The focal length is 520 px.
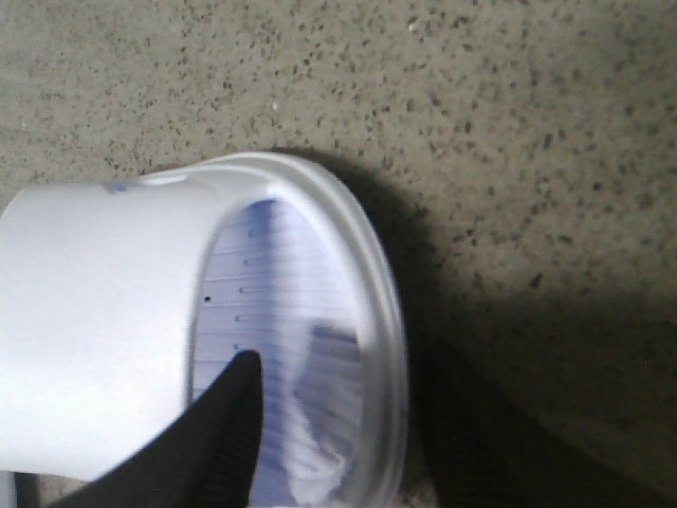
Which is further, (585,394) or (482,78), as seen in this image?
(482,78)

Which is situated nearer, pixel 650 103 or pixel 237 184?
pixel 650 103

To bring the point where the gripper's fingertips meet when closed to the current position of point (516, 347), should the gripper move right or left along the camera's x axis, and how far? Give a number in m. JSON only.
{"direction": "right", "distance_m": 0.039}

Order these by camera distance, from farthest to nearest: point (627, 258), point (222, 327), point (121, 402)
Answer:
point (222, 327)
point (121, 402)
point (627, 258)

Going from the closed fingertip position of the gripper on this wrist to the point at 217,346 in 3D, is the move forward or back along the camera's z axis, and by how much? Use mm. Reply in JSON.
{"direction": "forward", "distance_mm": 38}

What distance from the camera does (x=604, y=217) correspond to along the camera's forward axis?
11.0 centimetres

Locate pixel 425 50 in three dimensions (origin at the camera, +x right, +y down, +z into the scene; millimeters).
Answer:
(23, -52, 141)

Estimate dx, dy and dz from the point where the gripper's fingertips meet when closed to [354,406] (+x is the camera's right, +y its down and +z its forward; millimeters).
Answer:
(2, 7, 6)

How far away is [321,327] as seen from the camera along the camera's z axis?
5.27 inches

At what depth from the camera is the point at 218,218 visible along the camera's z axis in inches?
5.15

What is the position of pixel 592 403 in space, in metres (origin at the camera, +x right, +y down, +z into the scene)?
(0.052, 0.033, 0.108)

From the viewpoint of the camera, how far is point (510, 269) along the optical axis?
0.397 feet

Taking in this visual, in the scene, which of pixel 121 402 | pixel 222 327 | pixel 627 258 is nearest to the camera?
pixel 627 258

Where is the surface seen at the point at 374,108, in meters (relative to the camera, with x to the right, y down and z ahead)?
(0.009, -0.039, 0.149)

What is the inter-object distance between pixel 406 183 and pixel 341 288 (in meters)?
0.034

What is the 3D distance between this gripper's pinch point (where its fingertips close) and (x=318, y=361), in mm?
18

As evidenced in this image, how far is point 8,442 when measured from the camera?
14.2 centimetres

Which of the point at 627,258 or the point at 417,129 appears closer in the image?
the point at 627,258

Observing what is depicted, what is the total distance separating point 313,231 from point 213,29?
0.109m

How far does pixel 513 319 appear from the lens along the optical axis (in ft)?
0.392

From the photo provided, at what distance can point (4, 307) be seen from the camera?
0.142m

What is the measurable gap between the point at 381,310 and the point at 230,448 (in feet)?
0.138

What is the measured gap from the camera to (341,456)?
0.121 m

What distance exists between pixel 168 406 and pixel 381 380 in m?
0.053

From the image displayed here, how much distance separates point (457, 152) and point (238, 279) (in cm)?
7.1

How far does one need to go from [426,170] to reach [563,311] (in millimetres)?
49

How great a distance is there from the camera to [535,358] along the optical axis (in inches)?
4.56
